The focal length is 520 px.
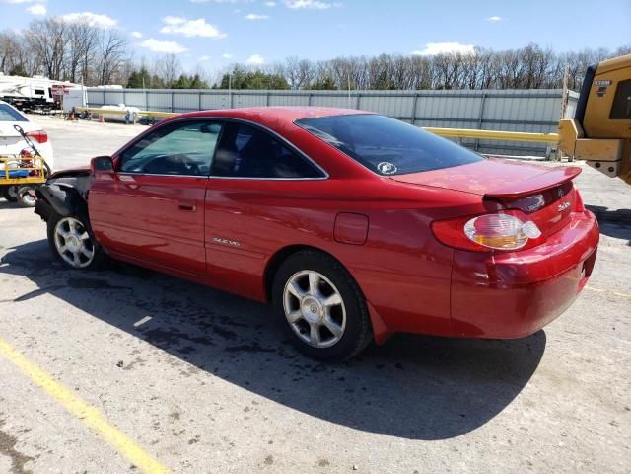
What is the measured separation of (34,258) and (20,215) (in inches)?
98.8

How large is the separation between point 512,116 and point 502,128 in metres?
0.71

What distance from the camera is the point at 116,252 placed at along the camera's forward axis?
15.0 feet

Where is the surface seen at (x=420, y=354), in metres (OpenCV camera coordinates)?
(0.70, 0.78, 3.44)

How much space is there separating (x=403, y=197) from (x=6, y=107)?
8.04 meters

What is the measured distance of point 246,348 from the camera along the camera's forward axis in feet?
11.5

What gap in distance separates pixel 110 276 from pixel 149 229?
44.1 inches

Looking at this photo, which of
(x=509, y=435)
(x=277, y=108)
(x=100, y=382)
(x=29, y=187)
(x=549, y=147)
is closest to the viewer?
(x=509, y=435)

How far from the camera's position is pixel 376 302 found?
2.91 metres

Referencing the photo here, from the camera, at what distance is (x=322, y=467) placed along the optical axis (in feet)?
7.72

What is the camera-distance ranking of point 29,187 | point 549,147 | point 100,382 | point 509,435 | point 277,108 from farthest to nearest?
1. point 549,147
2. point 29,187
3. point 277,108
4. point 100,382
5. point 509,435

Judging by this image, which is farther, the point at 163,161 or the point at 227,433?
the point at 163,161

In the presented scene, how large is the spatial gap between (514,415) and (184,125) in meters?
3.05

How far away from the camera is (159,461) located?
240 cm

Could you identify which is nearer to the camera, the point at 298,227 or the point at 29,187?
the point at 298,227

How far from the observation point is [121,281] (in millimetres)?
4770

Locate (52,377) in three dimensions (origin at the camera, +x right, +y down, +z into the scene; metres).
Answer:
(-1.58, 0.84, 3.10)

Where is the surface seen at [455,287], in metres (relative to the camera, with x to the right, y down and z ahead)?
(0.71, 0.26, 2.62)

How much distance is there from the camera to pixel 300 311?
329 cm

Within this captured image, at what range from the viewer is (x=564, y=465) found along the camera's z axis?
7.71ft

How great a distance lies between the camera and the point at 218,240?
3588 mm

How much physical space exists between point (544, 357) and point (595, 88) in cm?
697
